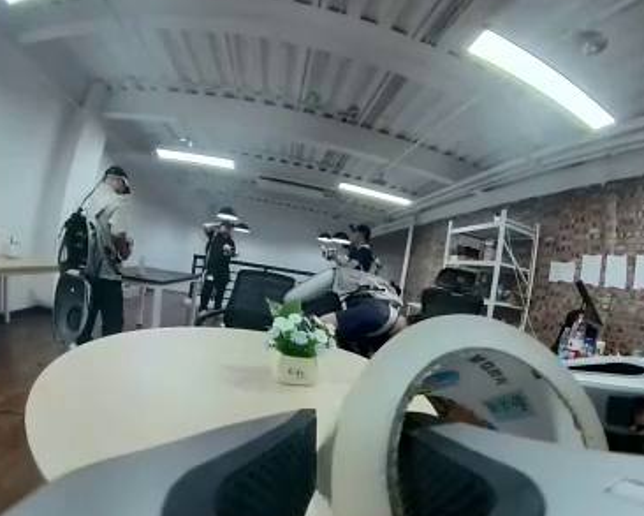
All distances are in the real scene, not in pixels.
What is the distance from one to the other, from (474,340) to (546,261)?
326.0cm

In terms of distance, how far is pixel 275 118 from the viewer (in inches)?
122.70

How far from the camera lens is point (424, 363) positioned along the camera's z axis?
82 millimetres

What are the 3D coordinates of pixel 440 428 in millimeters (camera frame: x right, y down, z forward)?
(37, 54, 69)

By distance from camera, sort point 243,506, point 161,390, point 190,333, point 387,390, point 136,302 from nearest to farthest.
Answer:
point 243,506 < point 387,390 < point 161,390 < point 190,333 < point 136,302

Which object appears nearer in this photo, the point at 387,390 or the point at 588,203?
the point at 387,390

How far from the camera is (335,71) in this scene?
2.32m

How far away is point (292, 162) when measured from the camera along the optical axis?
16.220ft

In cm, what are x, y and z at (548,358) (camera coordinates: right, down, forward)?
(9.7, 4.2, 8.5)

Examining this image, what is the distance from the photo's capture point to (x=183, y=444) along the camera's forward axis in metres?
0.06

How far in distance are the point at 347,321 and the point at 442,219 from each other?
369.0 cm

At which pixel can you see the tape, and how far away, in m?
[521,372], 0.087 m

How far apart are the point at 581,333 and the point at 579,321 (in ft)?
0.24

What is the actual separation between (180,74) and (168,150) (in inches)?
47.33

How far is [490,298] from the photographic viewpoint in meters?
2.40

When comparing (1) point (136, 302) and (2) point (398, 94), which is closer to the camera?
(2) point (398, 94)

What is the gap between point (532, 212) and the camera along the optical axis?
2618 mm

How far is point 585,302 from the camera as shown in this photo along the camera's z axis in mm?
1100
